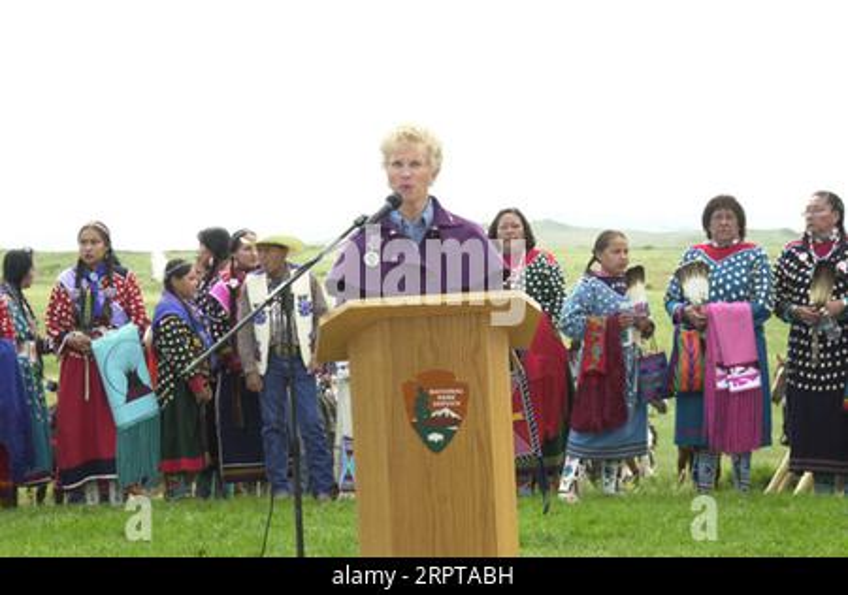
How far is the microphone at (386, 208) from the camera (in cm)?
549.6
